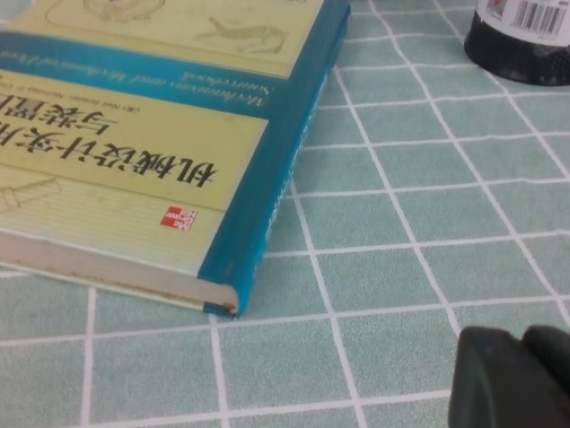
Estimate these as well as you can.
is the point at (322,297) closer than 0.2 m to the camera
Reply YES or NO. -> NO
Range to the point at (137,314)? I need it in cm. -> The point at (137,314) sits about 27.8 cm away.
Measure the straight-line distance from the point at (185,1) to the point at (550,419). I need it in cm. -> Just about 41.4 cm.
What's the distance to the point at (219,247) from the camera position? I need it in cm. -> I'd estimate 28.0 cm.
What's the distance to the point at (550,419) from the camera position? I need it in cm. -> The camera is 8.2 cm from the point at (550,419).
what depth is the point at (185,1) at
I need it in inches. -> The camera is 17.8 in from the point at (185,1).
